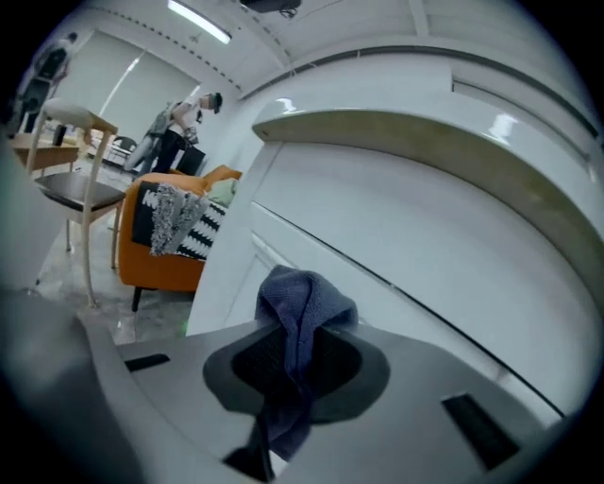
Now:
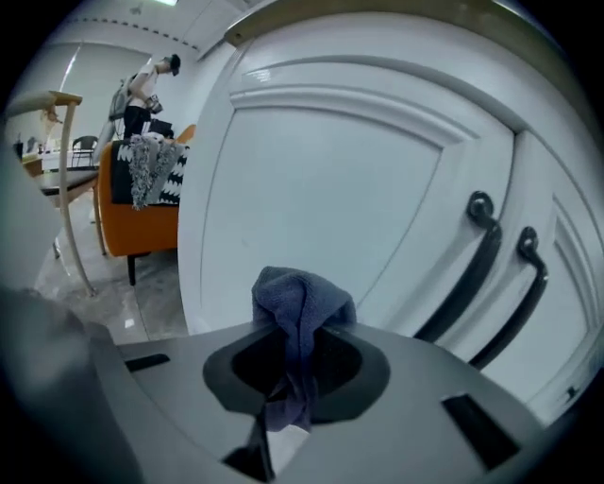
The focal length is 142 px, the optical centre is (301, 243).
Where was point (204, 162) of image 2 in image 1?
[222, 288]
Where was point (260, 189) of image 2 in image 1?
hidden
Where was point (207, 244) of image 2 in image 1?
hidden
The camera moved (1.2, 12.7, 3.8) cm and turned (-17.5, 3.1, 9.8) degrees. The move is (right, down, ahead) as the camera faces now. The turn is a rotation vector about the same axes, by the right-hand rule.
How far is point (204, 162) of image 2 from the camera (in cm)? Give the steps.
In image 1: (222, 288)
Lens distortion: too large to triangulate
Estimated depth: about 14.4 cm
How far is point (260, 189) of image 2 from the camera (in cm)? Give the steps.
In image 1: hidden, so can't triangulate
Estimated depth: about 10.9 cm
